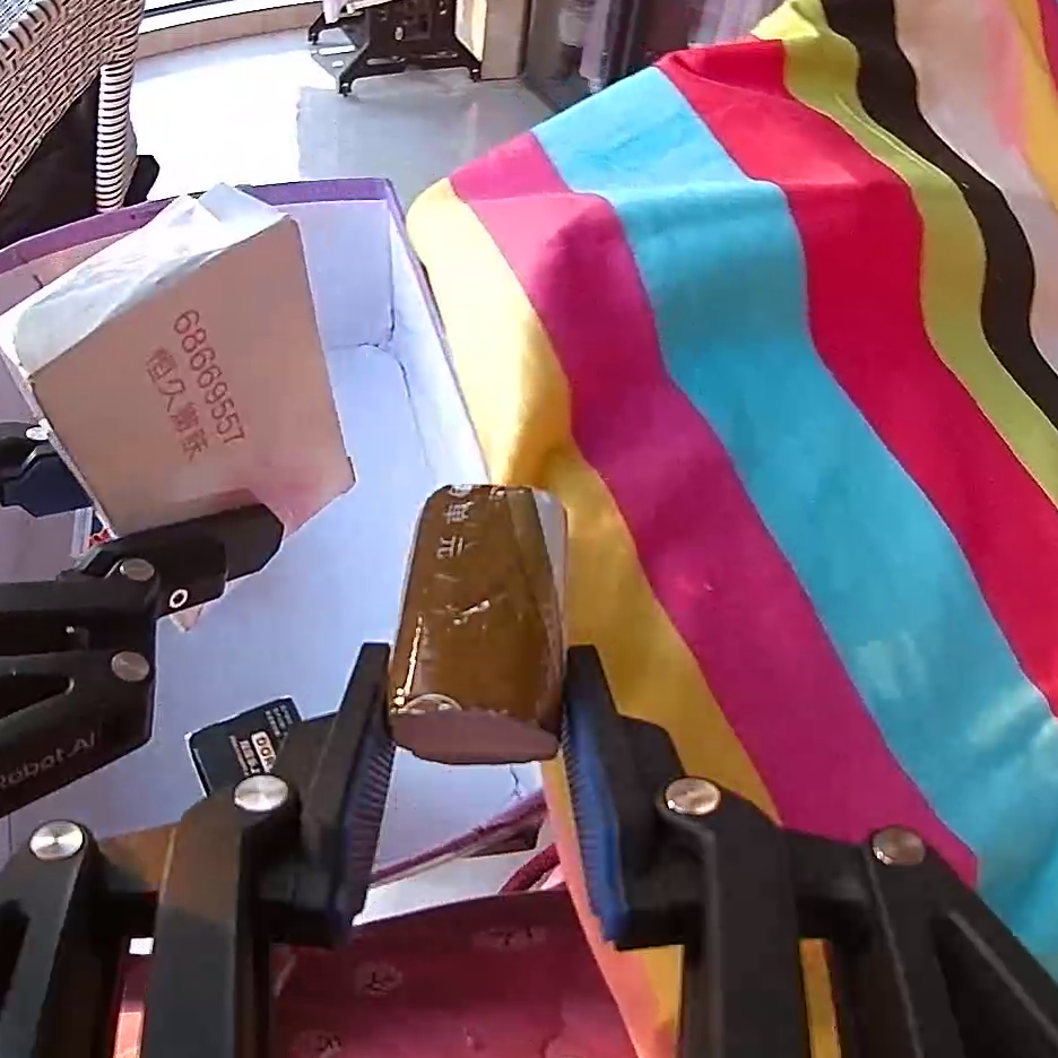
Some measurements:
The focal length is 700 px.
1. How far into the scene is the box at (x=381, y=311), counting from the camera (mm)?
389 mm
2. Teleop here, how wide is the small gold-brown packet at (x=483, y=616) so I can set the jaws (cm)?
2.7 cm
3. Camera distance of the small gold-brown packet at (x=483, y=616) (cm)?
10.9 cm
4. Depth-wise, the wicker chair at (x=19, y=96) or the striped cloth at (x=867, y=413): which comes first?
the striped cloth
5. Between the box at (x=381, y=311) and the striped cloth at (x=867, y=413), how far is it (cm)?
27.1 cm
